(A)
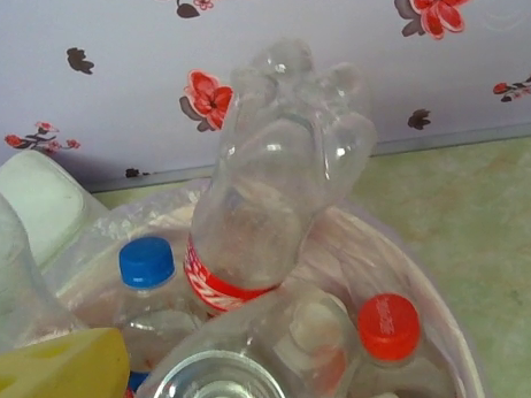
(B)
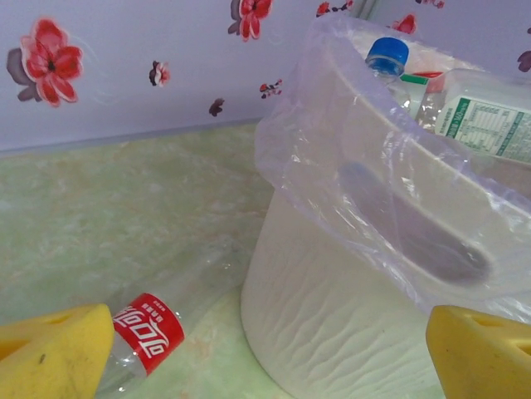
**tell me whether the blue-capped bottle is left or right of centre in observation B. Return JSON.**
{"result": "right"}

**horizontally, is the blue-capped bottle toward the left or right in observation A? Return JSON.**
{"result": "left"}

